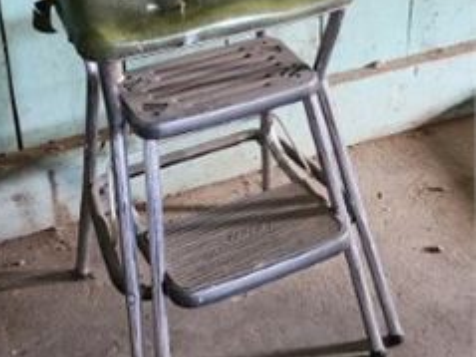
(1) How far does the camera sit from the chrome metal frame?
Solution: approximately 1.78 m
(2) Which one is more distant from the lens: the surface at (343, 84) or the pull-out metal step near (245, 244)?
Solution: the surface at (343, 84)
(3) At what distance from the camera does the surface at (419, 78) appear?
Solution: approximately 2.40 m
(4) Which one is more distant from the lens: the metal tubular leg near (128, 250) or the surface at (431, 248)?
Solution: the surface at (431, 248)
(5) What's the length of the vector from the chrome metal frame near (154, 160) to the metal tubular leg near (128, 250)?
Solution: approximately 0.12 m
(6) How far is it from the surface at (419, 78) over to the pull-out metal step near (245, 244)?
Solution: approximately 0.61 m
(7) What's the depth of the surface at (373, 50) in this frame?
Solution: approximately 2.35 m
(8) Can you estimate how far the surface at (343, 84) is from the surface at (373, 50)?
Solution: approximately 0.08 m
